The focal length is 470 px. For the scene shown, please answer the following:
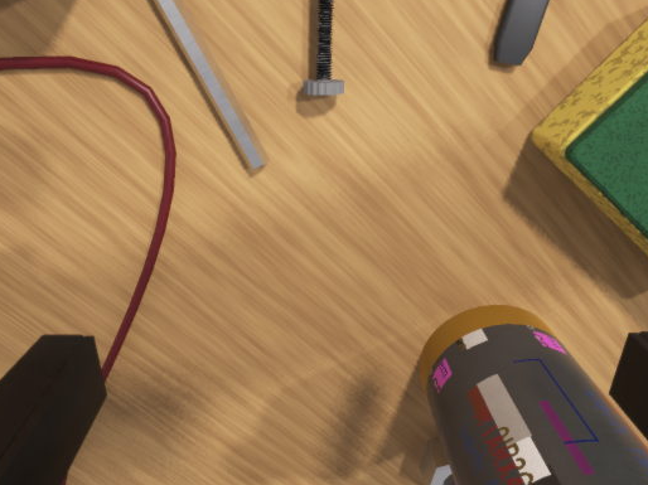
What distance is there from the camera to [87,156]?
17.9 centimetres

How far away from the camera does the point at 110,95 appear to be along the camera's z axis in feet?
0.558

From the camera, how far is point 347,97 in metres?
0.174

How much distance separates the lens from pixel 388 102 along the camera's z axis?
0.176m

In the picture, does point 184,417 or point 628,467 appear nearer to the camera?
point 628,467

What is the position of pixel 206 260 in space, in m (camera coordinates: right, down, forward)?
(-0.050, 0.007, 0.199)

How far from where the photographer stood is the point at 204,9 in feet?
0.525

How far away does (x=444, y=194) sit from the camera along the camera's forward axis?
0.192 meters

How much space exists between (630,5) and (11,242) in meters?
0.250

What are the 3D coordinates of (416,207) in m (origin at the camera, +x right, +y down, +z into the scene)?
(0.037, -0.014, 0.193)

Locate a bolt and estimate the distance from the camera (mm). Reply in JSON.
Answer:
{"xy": [324, 62], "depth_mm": 160}

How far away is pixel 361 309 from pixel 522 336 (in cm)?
6.5

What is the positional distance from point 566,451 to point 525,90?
0.121 metres

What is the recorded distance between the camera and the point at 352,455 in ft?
0.815

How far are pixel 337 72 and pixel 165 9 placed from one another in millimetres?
62

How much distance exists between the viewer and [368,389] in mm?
231
